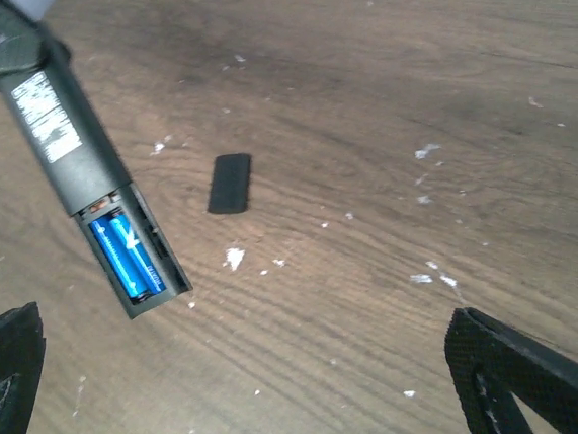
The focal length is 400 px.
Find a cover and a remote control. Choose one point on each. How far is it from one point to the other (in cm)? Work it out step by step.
Cover: at (229, 183), depth ~ 39.7 cm
Remote control: at (72, 150), depth ~ 18.8 cm
Gap across the image ~ 6.4 cm
Depth gap = 39.7 - 18.8 = 20.9 cm
Straight-line distance = sqrt(gap across the image**2 + depth gap**2) = sqrt(6.4**2 + 20.9**2) = 21.9 cm
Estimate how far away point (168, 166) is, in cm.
43.4
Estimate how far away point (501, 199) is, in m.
0.32
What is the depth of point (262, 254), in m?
0.36
